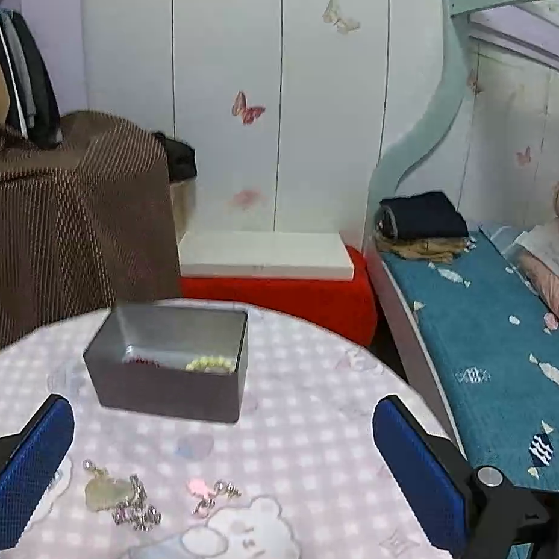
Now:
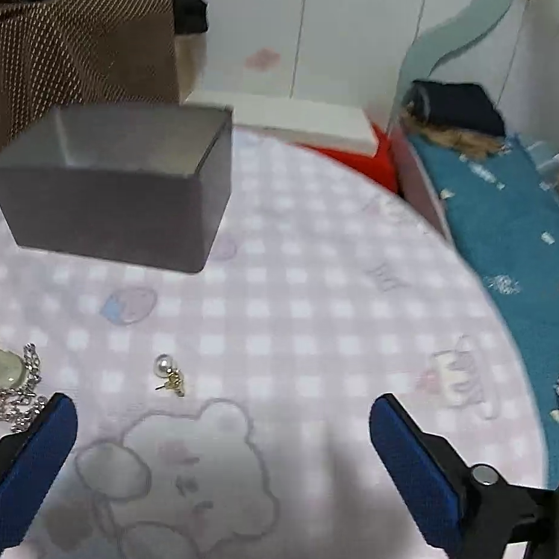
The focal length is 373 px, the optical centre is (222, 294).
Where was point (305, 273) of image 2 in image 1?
[301, 416]
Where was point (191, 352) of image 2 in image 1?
[239, 472]
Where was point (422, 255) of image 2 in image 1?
[380, 390]
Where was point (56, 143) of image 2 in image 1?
[119, 330]
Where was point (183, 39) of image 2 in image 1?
[176, 186]
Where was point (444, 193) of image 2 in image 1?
[416, 304]
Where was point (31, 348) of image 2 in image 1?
[134, 477]
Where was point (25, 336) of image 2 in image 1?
[128, 469]
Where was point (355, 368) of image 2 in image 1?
[337, 469]
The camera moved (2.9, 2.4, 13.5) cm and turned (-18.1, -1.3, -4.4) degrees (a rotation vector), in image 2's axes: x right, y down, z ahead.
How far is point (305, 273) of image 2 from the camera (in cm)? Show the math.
Match in image 1: (301, 416)
Lens distortion: too large to triangulate
Depth ≈ 22.1 cm
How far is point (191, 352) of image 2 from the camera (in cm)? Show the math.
Match in image 1: (239, 472)
Lens distortion: too large to triangulate
Depth ≈ 18.7 cm
